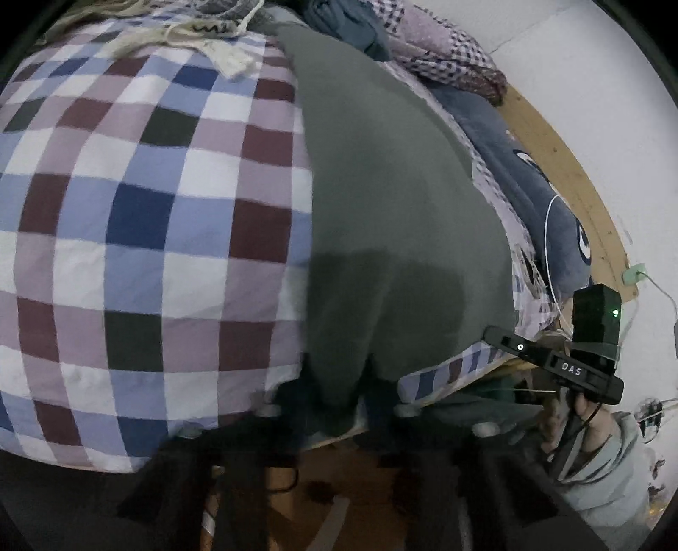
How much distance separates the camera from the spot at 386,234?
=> About 12.0 cm.
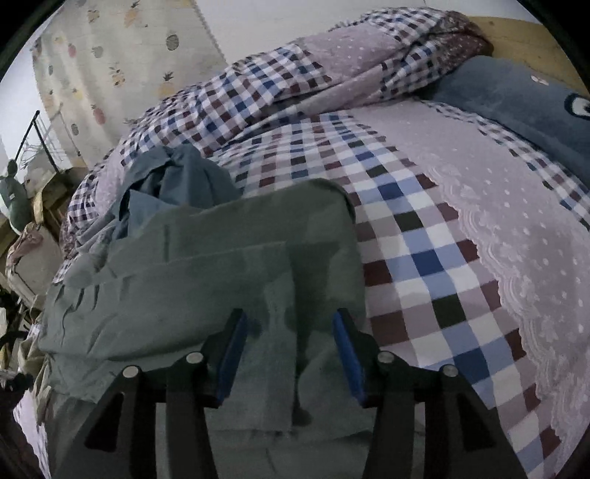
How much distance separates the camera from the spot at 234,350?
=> About 8.9 cm.
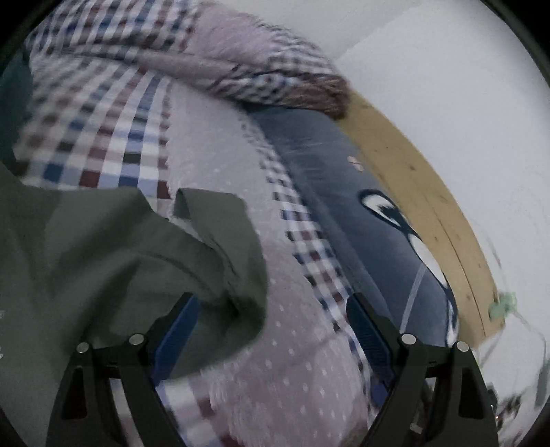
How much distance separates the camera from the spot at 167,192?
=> About 23.1 cm.
